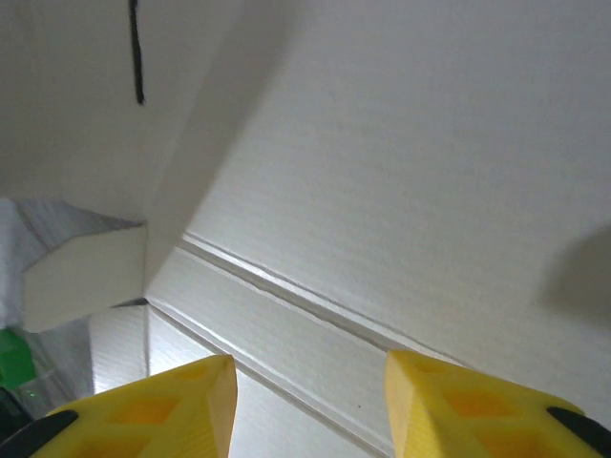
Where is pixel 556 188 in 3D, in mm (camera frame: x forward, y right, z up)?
(81, 54, 9)

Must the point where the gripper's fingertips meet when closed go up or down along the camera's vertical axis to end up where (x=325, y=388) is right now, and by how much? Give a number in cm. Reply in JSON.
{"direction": "down", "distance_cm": 2.1}

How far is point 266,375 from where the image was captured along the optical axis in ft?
0.48

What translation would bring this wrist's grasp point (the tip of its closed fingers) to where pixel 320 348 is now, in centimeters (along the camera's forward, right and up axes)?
(3.4, 0.4, -0.6)

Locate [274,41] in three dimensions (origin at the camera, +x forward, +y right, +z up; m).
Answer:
(0.111, -0.010, 0.056)

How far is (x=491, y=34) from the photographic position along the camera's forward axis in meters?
0.08

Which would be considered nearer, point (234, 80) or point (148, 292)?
point (234, 80)

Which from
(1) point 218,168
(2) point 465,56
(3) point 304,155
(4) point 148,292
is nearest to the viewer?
(2) point 465,56

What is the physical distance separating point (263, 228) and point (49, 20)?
0.506ft

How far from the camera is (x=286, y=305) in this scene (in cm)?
13.2

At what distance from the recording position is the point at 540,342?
3.51 inches

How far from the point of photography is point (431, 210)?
0.317 ft

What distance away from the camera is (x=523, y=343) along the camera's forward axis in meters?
0.09

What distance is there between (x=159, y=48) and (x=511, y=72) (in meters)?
0.12

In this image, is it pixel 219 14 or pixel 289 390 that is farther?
pixel 289 390

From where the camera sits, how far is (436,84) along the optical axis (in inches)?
3.52

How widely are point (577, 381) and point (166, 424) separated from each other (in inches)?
3.56

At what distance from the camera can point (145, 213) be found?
16.7cm

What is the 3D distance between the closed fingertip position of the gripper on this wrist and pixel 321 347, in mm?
35

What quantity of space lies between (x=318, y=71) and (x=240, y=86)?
3.0 centimetres

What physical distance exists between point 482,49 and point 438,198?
3.5 centimetres

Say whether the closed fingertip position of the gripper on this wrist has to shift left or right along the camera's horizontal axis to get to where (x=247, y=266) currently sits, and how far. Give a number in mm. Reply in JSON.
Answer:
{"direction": "left", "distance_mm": 23}

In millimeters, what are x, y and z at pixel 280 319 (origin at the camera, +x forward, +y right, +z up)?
(135, -10, -33)

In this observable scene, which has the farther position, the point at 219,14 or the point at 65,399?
the point at 65,399

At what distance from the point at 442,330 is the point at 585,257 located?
0.04 meters

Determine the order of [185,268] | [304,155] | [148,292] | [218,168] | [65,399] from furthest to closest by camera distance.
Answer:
[65,399] > [148,292] > [185,268] > [218,168] > [304,155]

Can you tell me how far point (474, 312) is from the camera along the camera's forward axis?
96 millimetres
